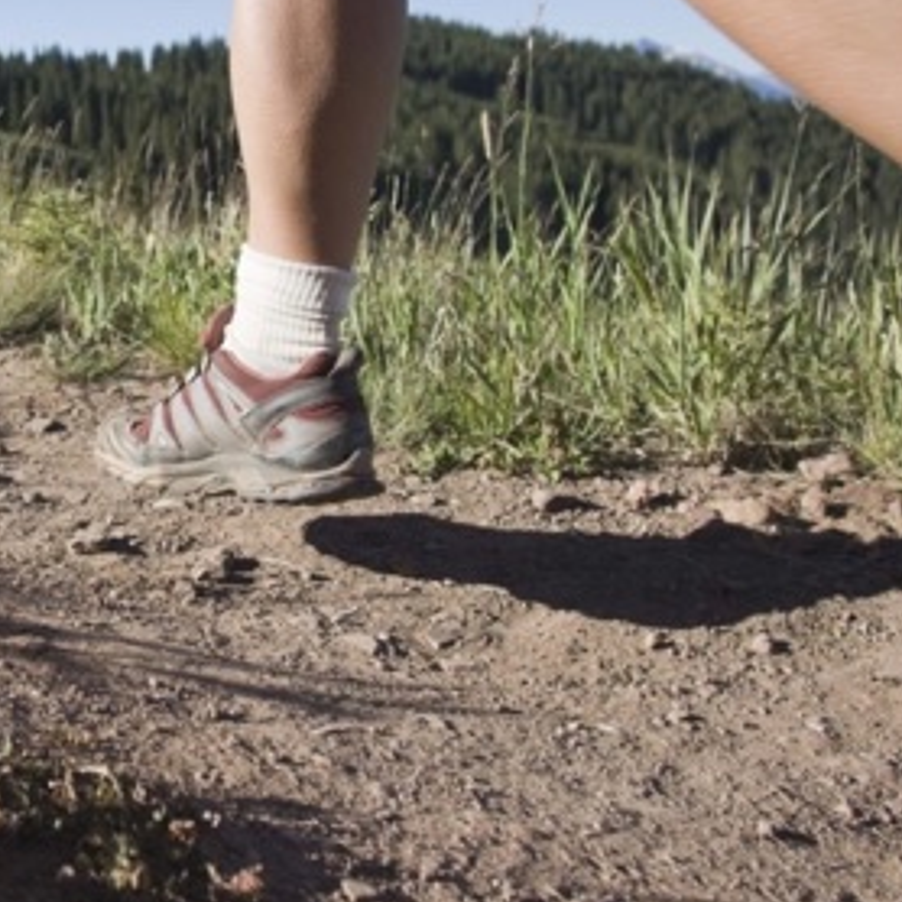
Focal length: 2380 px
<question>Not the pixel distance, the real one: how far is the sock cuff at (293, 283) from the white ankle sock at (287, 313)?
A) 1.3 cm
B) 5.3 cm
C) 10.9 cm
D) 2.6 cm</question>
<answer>D)</answer>
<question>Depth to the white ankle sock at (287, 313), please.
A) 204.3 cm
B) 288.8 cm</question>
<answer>A)</answer>
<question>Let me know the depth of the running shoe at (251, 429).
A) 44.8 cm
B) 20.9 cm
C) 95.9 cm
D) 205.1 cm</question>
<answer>D)</answer>
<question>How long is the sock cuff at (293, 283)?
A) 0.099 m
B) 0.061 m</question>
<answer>A)</answer>
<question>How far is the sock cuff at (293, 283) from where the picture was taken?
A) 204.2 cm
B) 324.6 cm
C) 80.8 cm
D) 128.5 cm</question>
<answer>A)</answer>
